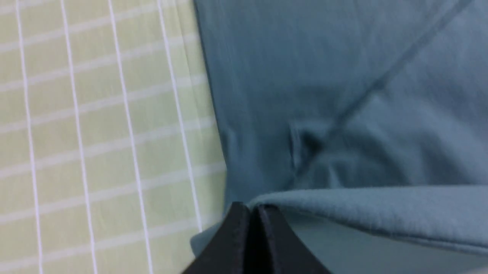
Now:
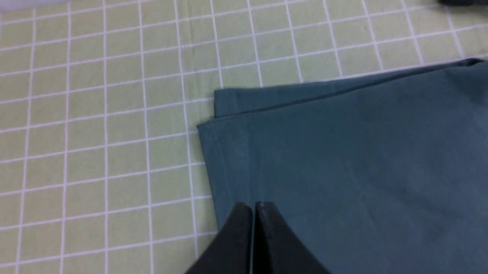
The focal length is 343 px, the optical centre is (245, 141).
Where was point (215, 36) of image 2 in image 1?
out of view
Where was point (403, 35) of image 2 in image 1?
out of view
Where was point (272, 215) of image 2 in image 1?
on the gripper
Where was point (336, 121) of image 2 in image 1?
out of view
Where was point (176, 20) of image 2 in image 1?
out of view
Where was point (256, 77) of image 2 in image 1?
out of view
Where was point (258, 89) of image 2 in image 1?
out of view
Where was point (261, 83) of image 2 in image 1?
out of view
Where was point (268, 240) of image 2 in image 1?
on the gripper
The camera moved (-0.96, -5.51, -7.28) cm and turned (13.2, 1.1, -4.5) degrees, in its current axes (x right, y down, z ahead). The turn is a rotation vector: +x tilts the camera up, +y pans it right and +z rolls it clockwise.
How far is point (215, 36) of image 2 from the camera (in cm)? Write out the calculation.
Match in image 1: out of view, so can't triangulate
Depth by eye ≈ 47.4 cm
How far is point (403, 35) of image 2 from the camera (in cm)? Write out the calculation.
Match in image 1: out of view, so can't triangulate
Depth by eye ≈ 45.5 cm
